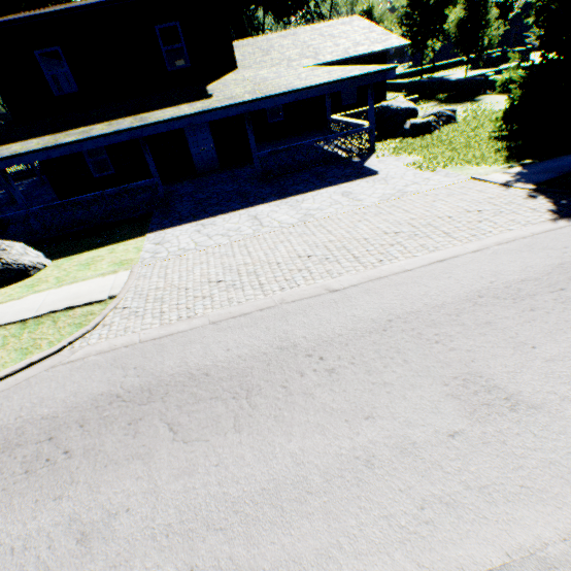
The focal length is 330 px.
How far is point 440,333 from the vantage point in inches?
196

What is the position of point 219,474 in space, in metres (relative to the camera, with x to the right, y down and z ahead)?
(-0.77, 2.17, 3.66)

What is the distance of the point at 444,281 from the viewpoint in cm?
603

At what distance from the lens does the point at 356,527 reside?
3.04 m

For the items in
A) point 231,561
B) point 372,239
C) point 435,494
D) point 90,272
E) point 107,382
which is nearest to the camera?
point 231,561

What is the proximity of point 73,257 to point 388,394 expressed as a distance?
1059 centimetres

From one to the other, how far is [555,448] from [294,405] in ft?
9.15

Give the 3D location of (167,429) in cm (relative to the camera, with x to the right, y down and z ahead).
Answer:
(-159, 193, 428)

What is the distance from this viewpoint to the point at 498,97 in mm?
20244

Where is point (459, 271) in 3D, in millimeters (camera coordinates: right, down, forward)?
(3194, -240, 6218)

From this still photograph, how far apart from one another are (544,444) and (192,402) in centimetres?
419

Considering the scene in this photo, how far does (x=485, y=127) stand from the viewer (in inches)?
576

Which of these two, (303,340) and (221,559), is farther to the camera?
(303,340)

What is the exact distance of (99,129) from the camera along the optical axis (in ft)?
38.4

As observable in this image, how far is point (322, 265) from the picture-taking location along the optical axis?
7.18 meters

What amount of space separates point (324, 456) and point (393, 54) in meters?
84.2

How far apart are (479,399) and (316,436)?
2.01m

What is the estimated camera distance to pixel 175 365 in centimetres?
531

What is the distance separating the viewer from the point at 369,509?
124 inches

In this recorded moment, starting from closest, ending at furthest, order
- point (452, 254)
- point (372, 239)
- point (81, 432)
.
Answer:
point (81, 432), point (452, 254), point (372, 239)

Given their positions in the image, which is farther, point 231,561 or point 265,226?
point 265,226

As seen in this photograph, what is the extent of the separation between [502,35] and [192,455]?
188ft
